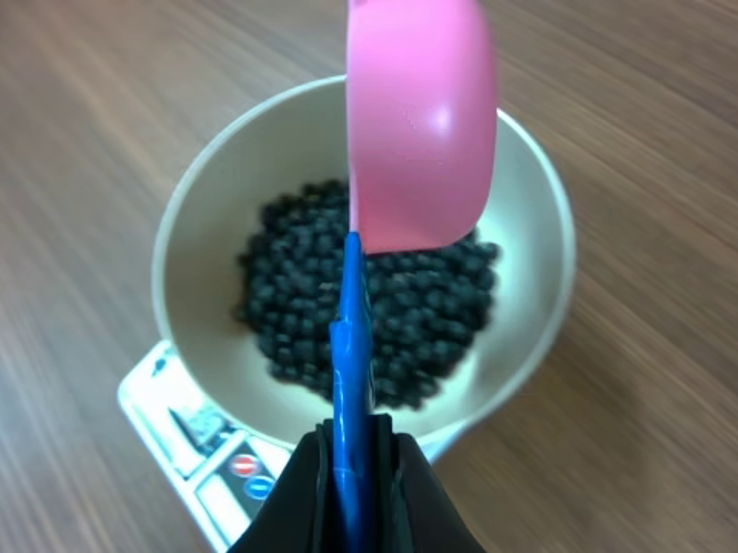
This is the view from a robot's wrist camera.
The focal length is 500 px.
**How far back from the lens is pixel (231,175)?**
Maybe 240 millimeters.

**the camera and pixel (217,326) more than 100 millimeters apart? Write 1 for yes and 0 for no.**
1

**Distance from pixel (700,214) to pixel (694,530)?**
It comes to 167 millimeters.

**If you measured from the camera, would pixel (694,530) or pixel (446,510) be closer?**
Should be pixel (446,510).

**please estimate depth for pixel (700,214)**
Somewhere near 285 millimeters.

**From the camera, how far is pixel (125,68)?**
Estimated at 412 millimeters.

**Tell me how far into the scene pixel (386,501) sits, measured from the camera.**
Around 76 millimeters.

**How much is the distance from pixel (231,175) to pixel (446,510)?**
Straight line: 207 millimeters.

